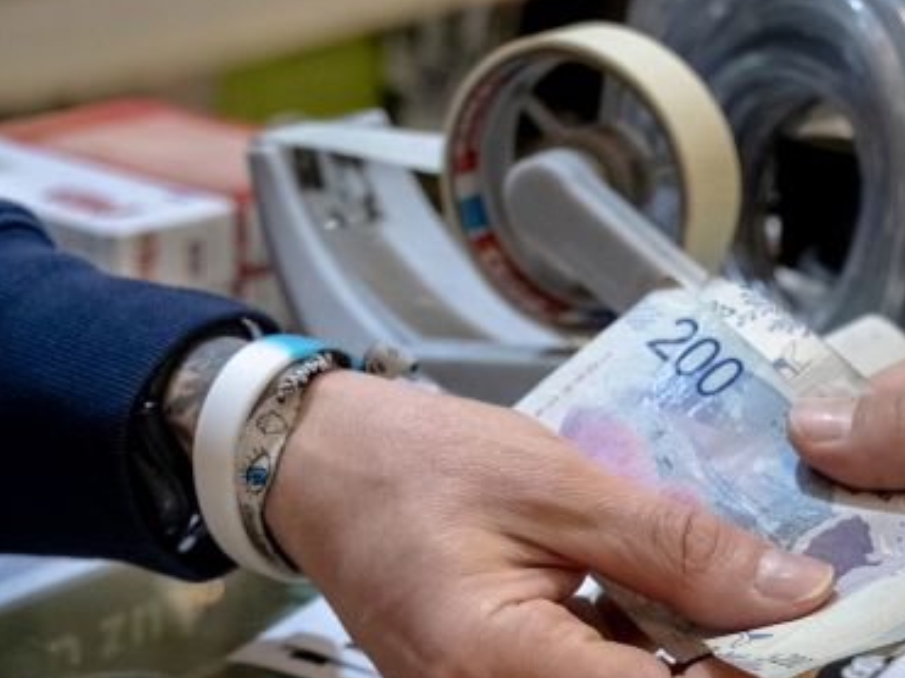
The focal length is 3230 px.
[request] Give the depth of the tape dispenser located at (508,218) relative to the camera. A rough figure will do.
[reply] Its depth is about 113 cm.
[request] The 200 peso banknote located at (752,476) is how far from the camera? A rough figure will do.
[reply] It's roughly 99 cm from the lens.
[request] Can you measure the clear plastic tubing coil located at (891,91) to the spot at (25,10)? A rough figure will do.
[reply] Looks like 60 cm.
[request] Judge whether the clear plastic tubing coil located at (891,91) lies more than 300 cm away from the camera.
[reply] no
